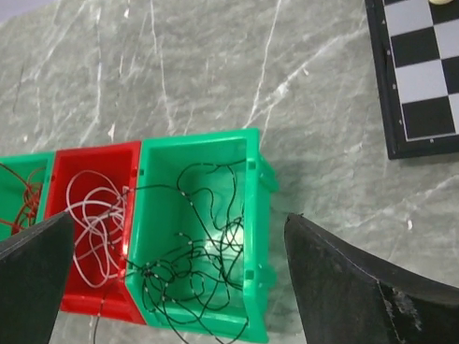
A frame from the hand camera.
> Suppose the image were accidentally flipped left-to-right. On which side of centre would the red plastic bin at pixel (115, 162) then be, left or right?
Right.
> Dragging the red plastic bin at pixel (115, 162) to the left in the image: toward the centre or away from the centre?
Away from the centre.
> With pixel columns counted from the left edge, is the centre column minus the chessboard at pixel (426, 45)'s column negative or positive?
Negative.
